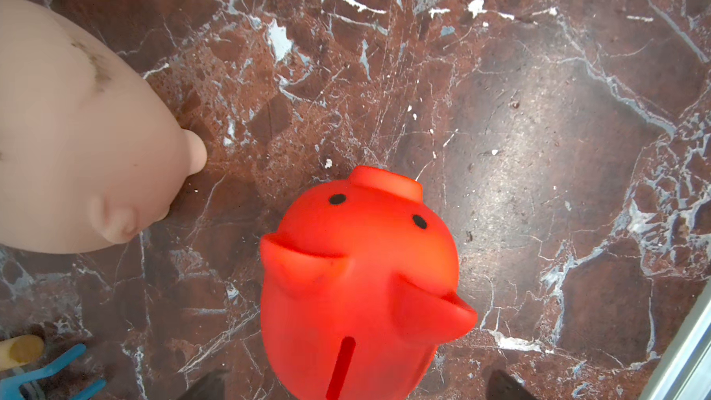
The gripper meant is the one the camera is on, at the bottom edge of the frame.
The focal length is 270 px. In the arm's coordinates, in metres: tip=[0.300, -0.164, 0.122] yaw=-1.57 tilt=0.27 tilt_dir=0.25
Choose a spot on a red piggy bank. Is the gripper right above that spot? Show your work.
Red piggy bank: pixel (357, 294)
Where the gripper would land: (363, 272)
Gap right in the image ~ 0.000 m
Gap up in the image ~ 0.027 m (measured in the arm's xy plane; from this camera angle, the point appears below the landing spot)
Image right, in the arm's axes = (cos(yaw), sin(yaw)) = (cos(-1.57), sin(-1.57)) = (0.001, -1.000)
Image up, in the arm's axes = (-sin(yaw), cos(yaw)) = (1.000, 0.001)
Move = gap right * image right + gap up * image up = 0.000 * (0.001, -1.000) + 0.027 * (1.000, 0.001) = (0.027, 0.000) m
New position = tip + move = (0.300, -0.164) + (0.027, 0.000) = (0.327, -0.164) m
Distance to move = sqrt(0.027**2 + 0.000**2) = 0.027 m
Lined up (within 0.02 m)? 0.027 >= 0.02, so no
